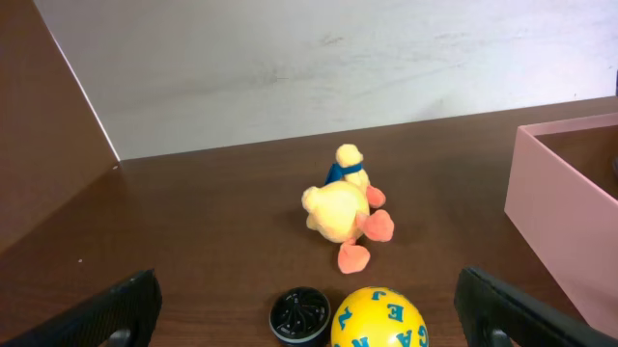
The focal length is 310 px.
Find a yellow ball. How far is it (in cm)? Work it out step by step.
Pixel: (379, 321)
Edges: (334, 317), (421, 317)
Span in pixels = 421 - 334 = 87 px
True span ~ 6.0 cm
Distance = focal length * true span / span in pixels = 310 * 6.0 / 87 = 21.4 cm
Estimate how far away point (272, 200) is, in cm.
45.8
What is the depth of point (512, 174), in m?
0.320
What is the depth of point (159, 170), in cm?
63.3
